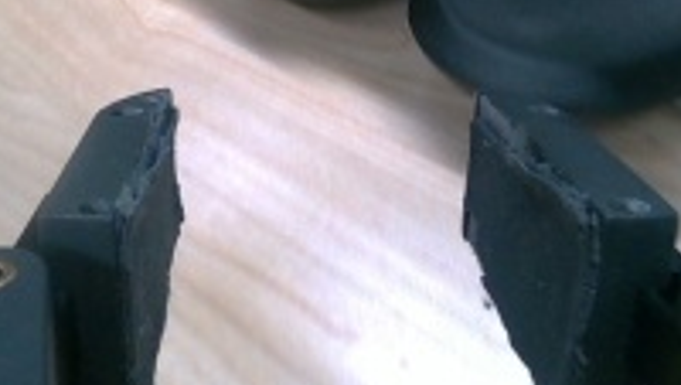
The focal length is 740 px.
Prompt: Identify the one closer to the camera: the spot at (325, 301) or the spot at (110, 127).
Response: The spot at (110, 127)

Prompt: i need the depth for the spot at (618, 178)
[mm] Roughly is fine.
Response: 82 mm

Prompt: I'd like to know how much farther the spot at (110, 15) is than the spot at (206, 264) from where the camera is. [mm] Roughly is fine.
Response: 63 mm

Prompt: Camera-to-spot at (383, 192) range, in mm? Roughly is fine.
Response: 222 mm

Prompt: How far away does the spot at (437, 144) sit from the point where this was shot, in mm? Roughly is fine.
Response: 228 mm

